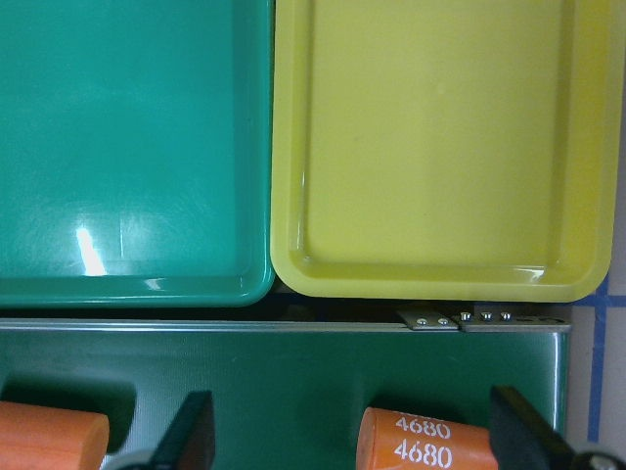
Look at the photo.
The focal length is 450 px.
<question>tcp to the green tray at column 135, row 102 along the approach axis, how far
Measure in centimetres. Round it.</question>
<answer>22cm</answer>
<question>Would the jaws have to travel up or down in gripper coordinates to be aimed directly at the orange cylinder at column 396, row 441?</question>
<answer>down</answer>
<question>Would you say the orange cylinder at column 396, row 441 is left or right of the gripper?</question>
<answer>right</answer>
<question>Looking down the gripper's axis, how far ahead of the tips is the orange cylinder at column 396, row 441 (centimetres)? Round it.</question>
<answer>11cm</answer>
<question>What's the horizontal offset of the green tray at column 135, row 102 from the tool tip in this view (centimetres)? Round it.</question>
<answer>left 16cm</answer>
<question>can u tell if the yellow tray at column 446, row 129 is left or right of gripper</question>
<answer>right</answer>
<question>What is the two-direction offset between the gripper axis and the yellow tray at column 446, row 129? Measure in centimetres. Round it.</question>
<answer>right 9cm, up 12cm</answer>
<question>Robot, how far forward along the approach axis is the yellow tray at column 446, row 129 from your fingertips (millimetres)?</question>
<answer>224mm</answer>
